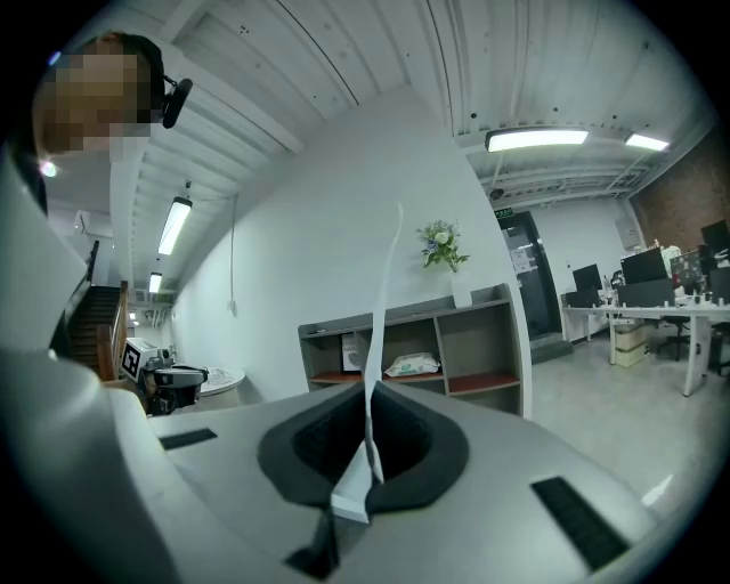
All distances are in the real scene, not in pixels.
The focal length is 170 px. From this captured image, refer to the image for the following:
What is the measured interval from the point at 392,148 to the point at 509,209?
103.63 inches

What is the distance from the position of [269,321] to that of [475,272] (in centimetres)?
124.7

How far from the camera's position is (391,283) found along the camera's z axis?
76.3cm

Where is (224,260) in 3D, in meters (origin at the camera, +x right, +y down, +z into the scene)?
(-1.531, -0.361, 1.514)

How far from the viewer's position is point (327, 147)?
1005mm

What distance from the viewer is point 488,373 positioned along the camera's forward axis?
55.6cm

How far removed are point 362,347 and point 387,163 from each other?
0.95 meters

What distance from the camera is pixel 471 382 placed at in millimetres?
534

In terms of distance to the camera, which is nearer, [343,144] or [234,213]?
[343,144]

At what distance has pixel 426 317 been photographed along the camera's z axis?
0.57 metres

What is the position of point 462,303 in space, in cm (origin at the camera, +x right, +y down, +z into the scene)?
(34.7, 3.5, 57.6)

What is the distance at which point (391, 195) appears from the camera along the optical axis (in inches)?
30.92

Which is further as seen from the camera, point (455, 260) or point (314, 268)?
point (314, 268)

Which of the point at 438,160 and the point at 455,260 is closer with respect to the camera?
the point at 455,260

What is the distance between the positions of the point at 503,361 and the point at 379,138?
133.4 cm

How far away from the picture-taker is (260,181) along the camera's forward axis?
1346 mm

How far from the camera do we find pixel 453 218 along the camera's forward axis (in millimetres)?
665
